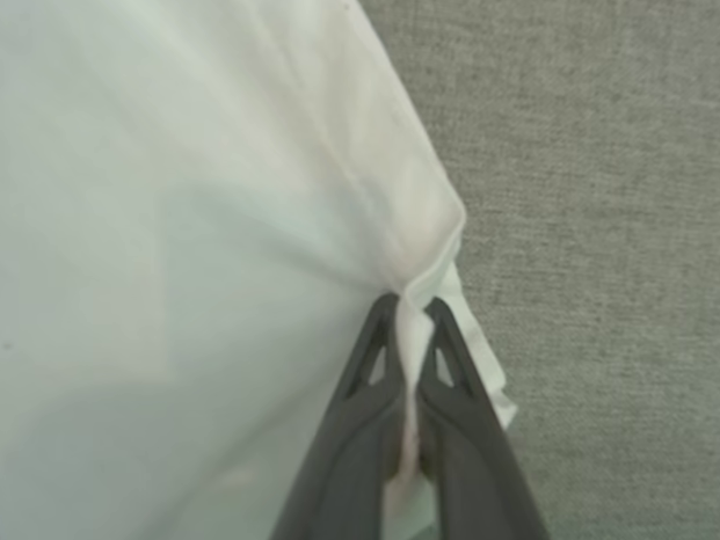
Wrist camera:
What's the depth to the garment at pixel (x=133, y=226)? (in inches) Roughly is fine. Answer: 4
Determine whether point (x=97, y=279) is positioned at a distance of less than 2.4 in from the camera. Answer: no
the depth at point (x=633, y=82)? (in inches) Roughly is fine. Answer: 4
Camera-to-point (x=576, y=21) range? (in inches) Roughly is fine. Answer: 4
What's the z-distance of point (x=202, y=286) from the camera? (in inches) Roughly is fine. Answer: 4
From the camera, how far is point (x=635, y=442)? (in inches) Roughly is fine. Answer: 5
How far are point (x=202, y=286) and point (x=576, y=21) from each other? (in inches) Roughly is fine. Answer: 3
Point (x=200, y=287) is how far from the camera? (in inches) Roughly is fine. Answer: 4
